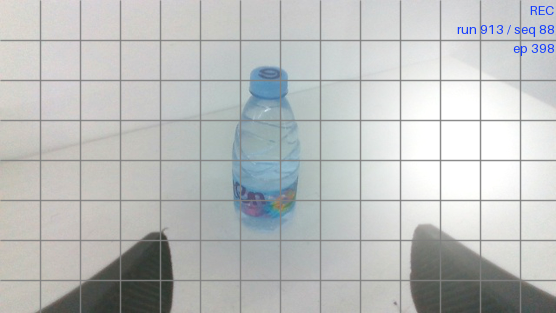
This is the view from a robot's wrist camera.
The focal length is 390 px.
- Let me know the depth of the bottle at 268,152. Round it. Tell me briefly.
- Estimated at 33 centimetres.
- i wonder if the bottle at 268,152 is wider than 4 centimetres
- yes
